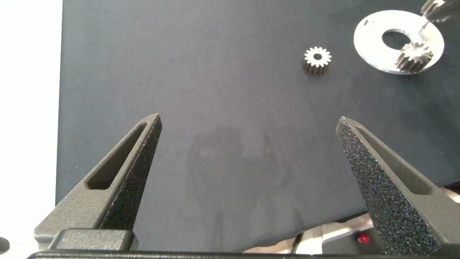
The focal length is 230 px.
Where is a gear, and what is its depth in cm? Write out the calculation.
Location: (317, 61)
Edge pixels: (314, 74), (319, 47)
Size in pixels = √((319 - 314)² + (74 - 47)²) = 27 px
Physical size ≈ 4.7 cm
Depth = focal length · physical size / size in pixels = 230 · 4.7 / 27 = 40.0 cm
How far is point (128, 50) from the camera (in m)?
0.463
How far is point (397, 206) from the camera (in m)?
0.078
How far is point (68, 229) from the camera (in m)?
0.062
